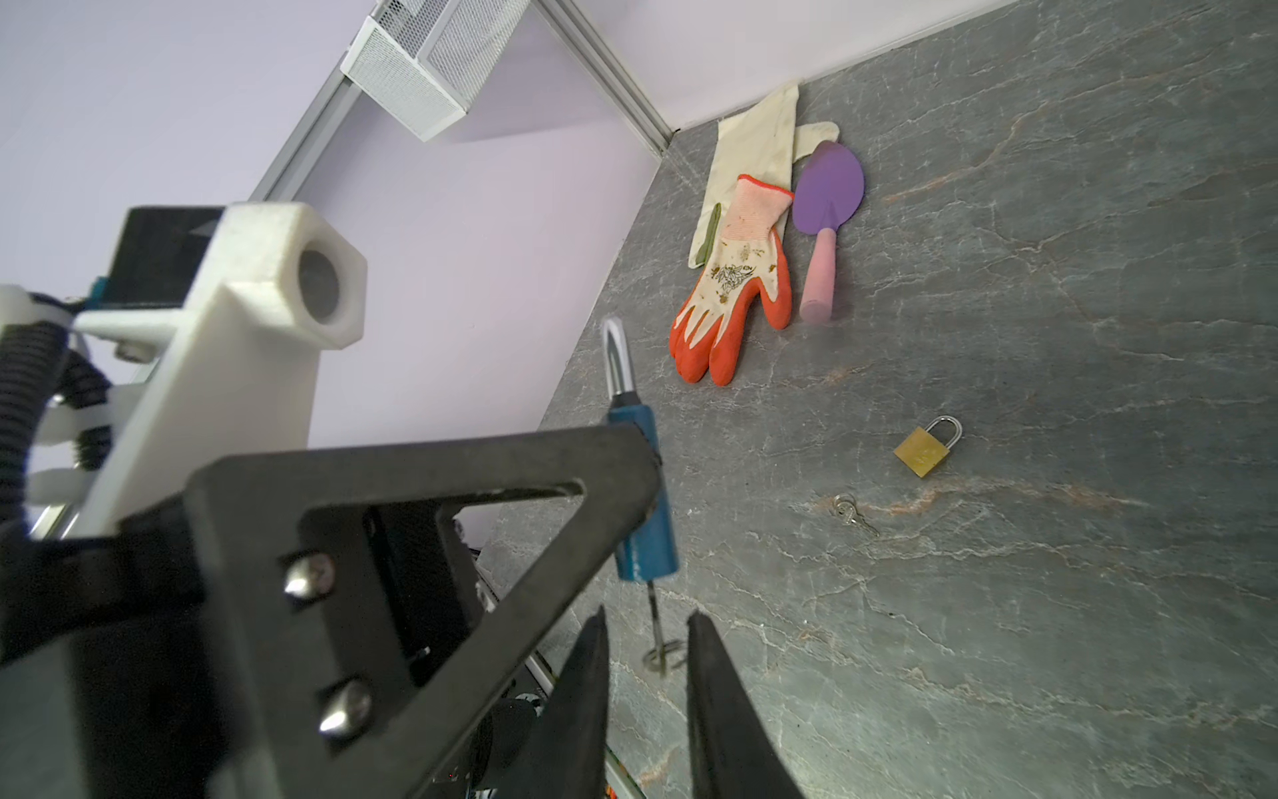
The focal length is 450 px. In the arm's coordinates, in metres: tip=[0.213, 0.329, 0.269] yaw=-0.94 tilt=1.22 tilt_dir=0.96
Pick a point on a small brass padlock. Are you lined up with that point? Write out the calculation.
Small brass padlock: at (920, 451)
Where the gripper would land if lowered vertically: (641, 640)
Gap right in the picture ≈ 0.031 m
Gap up in the picture ≈ 0.127 m
Picture right, in the arm's axes = (cos(yaw), sin(yaw)) = (cos(-0.94), sin(-0.94)) = (0.590, -0.808)
Picture up, in the arm's axes = (-sin(yaw), cos(yaw)) = (0.808, 0.590)
Move = gap right × picture right + gap up × picture up = 0.031 × (0.590, -0.808) + 0.127 × (0.808, 0.590) = (0.121, 0.050) m
Target = tip + move = (0.213, 0.329) + (0.121, 0.050) = (0.334, 0.379) m
Distance to move = √(0.121² + 0.050²) = 0.131 m
Lined up (within 0.02 m)? 0.131 ≥ 0.02, so no
